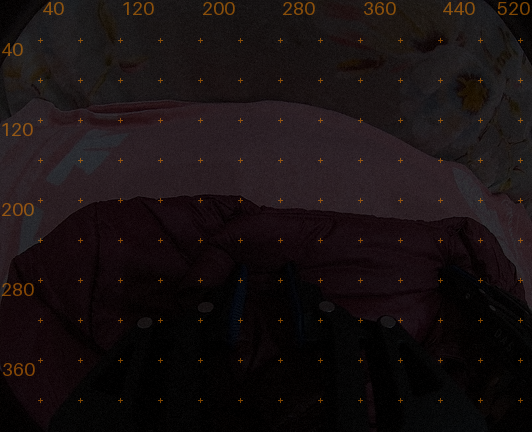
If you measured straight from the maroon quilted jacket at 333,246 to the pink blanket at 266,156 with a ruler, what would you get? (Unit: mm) About 85 millimetres.
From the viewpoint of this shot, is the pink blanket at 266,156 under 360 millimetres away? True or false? True.
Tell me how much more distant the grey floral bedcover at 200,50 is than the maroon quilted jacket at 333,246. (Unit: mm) About 41 millimetres.
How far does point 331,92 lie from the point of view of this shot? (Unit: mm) About 198 millimetres.
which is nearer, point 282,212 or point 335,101 Point 282,212.
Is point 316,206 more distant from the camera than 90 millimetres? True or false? True.
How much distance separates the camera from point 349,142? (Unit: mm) About 182 millimetres.
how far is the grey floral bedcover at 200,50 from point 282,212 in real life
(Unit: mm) About 189 millimetres.
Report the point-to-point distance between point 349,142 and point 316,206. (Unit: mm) About 95 millimetres.
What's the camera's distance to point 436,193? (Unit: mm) About 174 millimetres.
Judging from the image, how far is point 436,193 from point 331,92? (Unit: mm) About 170 millimetres.
